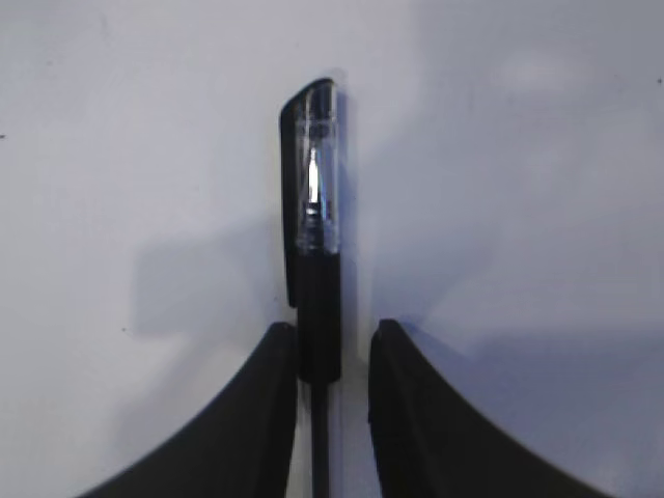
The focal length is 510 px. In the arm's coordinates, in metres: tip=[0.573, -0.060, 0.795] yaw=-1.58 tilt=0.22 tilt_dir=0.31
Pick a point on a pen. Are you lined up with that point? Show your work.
Pen: at (315, 239)
Spot straight below the gripper: (329, 336)
Offset right in the picture ≈ -0.003 m
Offset up in the picture ≈ 0.024 m
Picture right, in the arm's axes = (cos(yaw), sin(yaw)) = (cos(-1.58), sin(-1.58)) = (-0.009, -1.000)
Picture up, in the arm's axes = (-sin(yaw), cos(yaw)) = (1.000, -0.009)
Move = offset right * picture right + offset up * picture up = -0.003 * (-0.009, -1.000) + 0.024 * (1.000, -0.009) = (0.024, 0.003) m
New position = tip + move = (0.573, -0.060) + (0.024, 0.003) = (0.597, -0.057) m
Length of the move = sqrt(0.024^2 + 0.003^2) = 0.024 m
Lined up (within 0.02 m)? 0.024 >= 0.02, so no
